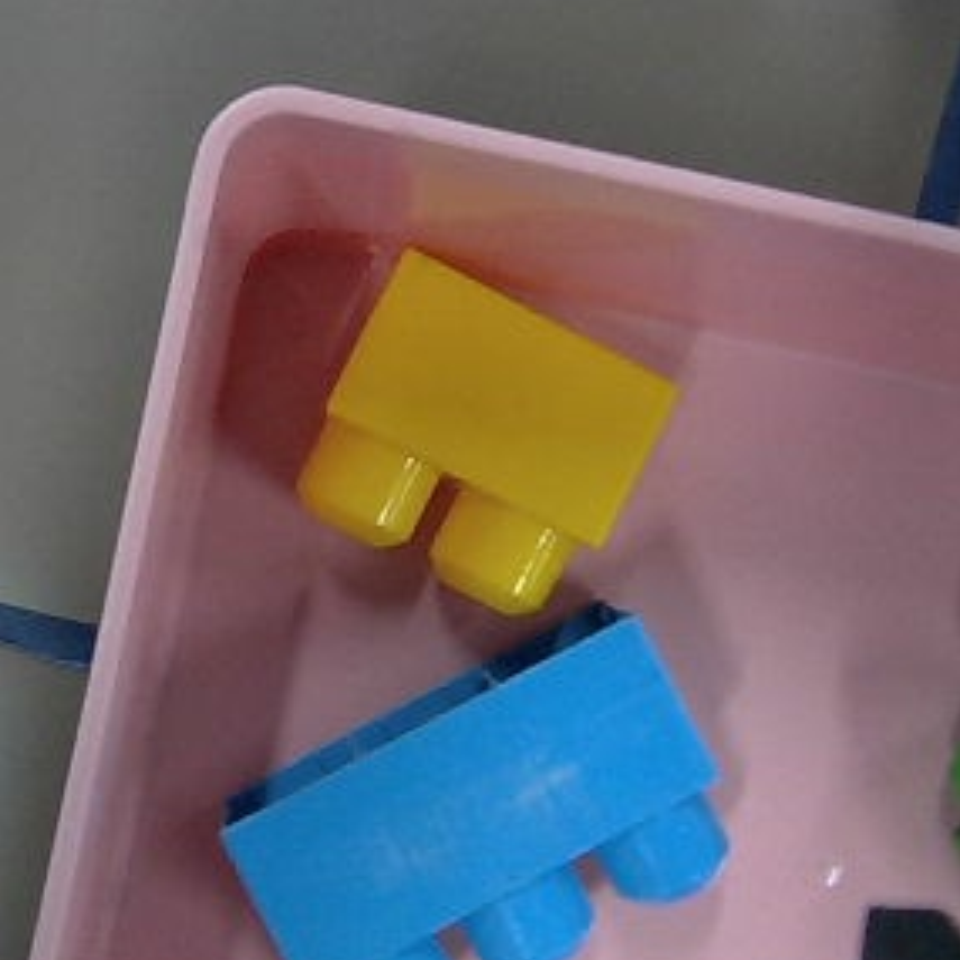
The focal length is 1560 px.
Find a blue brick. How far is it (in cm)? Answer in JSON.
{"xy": [456, 810], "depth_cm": 31.4}
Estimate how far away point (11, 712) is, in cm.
34.8
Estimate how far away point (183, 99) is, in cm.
35.3
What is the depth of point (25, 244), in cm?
35.1
